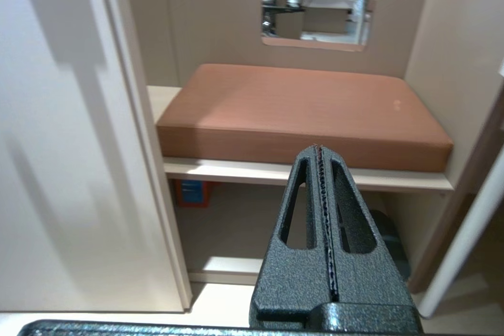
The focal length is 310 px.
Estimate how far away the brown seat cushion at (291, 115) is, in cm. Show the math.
Actual span ≈ 68.1 cm
Edges: (166, 108), (439, 124)
Apparent span = √((439 − 166)² + (124 − 108)²) = 273 px
Depth = focal length × actual span ÷ apparent span = 310 × 68.1 ÷ 273 = 77.3 cm
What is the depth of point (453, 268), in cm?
76.7
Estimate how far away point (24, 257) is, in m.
0.712
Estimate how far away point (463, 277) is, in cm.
103.5
